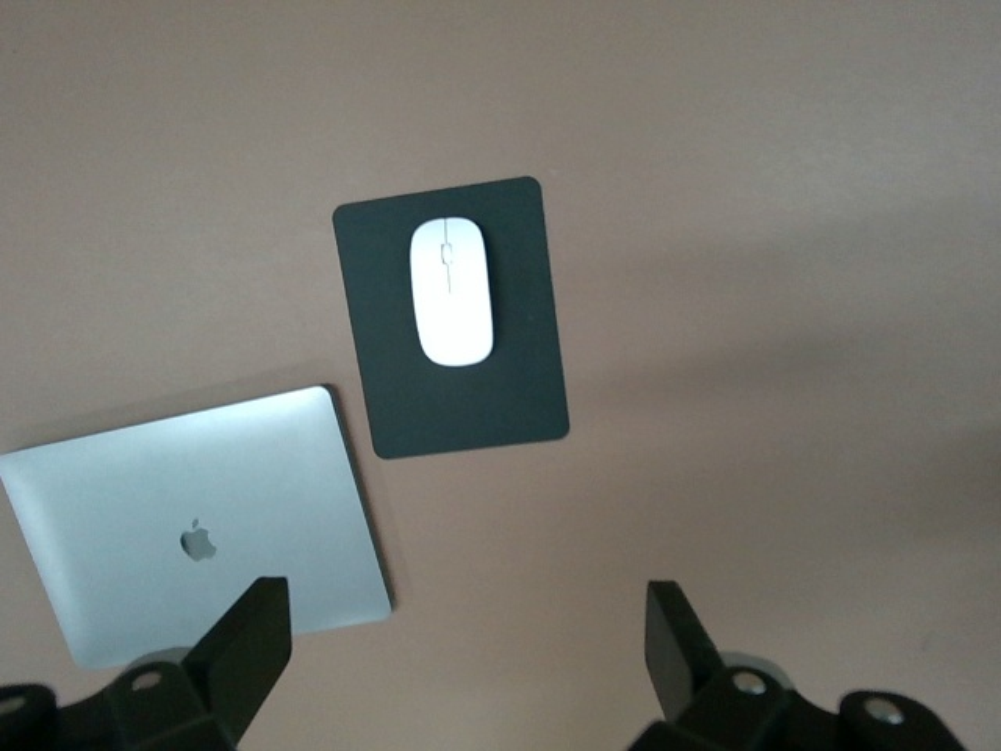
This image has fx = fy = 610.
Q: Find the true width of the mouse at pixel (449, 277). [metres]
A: 0.057 m
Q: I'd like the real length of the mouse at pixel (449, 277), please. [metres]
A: 0.114 m
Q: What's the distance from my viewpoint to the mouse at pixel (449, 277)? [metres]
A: 0.459 m
